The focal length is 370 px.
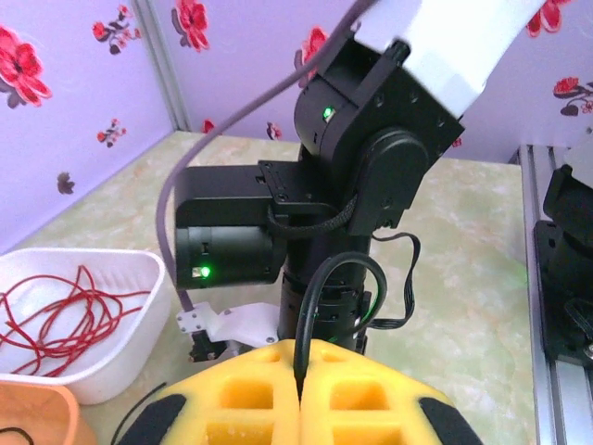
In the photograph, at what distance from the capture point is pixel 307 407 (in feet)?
0.203

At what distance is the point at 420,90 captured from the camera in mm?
163

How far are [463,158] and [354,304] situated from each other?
1.827ft

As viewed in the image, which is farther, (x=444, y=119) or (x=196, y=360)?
(x=196, y=360)

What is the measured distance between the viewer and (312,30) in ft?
2.134

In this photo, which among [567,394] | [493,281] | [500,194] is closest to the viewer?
[567,394]

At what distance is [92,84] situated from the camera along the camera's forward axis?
2.219 ft

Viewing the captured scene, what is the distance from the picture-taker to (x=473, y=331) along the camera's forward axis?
368 millimetres

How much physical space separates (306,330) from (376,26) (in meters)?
0.155

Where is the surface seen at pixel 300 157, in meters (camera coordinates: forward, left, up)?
(0.241, -0.003, 0.043)

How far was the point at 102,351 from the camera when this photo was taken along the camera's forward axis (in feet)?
1.292

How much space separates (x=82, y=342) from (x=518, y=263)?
0.504 meters

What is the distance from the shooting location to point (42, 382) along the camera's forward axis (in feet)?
0.984

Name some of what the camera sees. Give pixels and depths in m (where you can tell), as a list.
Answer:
- white tray [139,320]: 0.344 m
- black cable [318,292]
- red cable [56,311]

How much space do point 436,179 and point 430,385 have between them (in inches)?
13.51

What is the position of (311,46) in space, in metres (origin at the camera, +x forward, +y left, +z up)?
(0.669, -0.028, 0.324)

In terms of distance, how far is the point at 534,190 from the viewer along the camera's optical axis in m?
0.526

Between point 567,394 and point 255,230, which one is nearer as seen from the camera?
point 255,230
